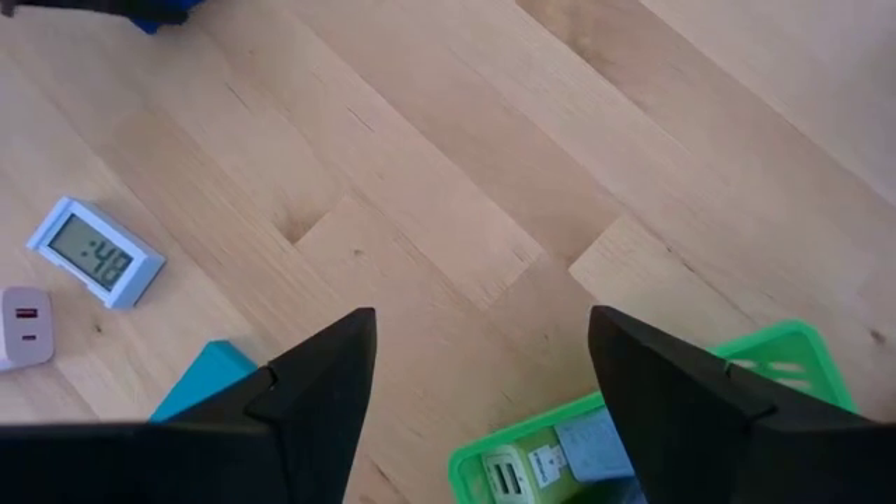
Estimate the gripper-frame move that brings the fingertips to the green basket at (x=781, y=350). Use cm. right: 12.6 / down: 4.7 / forward: 6.2
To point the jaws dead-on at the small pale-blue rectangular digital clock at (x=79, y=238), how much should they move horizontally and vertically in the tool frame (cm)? left: 21.2 / down: 2.5
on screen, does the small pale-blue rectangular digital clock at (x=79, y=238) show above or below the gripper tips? above
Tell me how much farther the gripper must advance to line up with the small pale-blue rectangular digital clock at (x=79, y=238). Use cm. 13.8
